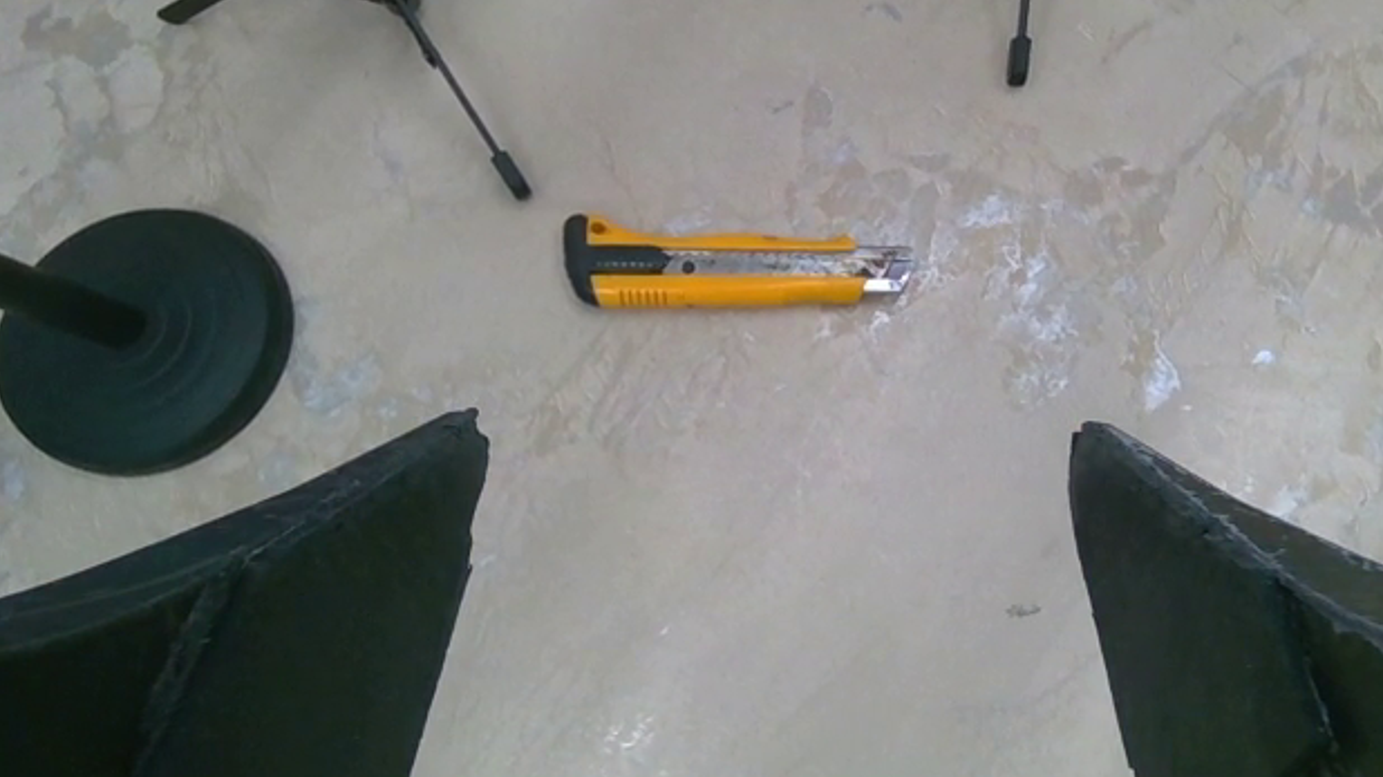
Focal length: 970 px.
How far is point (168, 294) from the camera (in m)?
0.38
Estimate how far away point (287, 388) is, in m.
0.39
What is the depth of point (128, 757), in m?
0.07
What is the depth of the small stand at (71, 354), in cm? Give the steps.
True span ≈ 9.3 cm
Opposite edges: (64, 461), (81, 231)
Span in pixels = √((81 - 64)² + (461 - 231)²) = 231 px
Distance from the camera = focal length × true span / span in pixels = 970 × 9.3 / 231 = 39.1 cm
